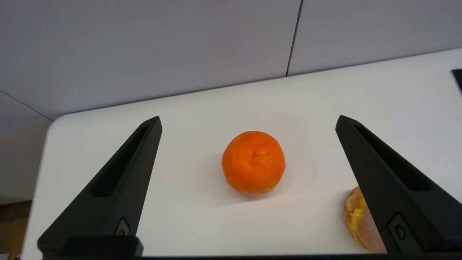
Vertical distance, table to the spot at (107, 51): 0.112 metres
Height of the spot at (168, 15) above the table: 0.147 metres
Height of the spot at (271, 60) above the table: 0.048 metres
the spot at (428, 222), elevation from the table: 0.244 metres
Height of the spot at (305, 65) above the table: 0.021 metres
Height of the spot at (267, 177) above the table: 0.062 metres
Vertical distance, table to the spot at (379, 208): 0.222 metres
